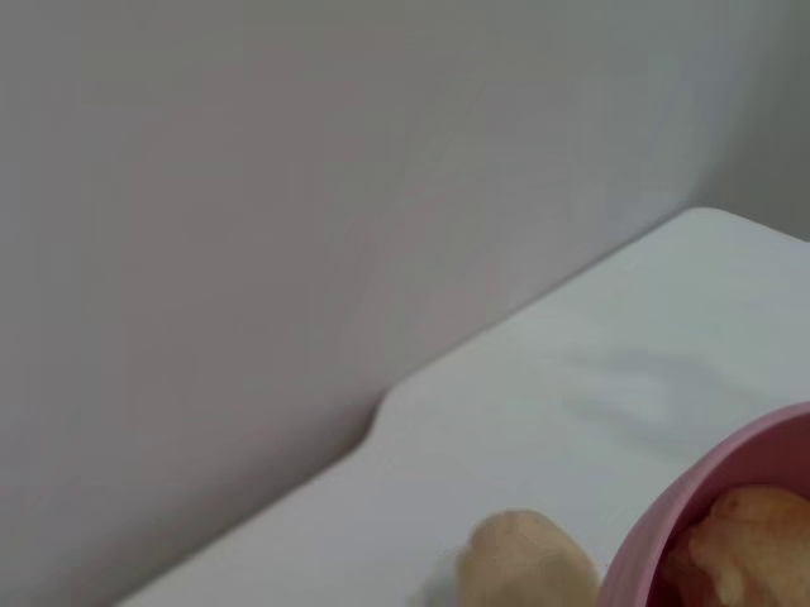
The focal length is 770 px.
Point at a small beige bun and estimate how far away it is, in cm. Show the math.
Location: (525, 562)
Opposite edges: (456, 558), (589, 558)
Size in pixels = 589 - 456 = 133 px
Physical size ≈ 5.1 cm
Distance from the camera = focal length * physical size / size in pixels = 770 * 5.1 / 133 = 29.5 cm
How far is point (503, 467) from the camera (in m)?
0.400
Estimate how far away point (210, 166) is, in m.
0.287
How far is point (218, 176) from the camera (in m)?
0.291
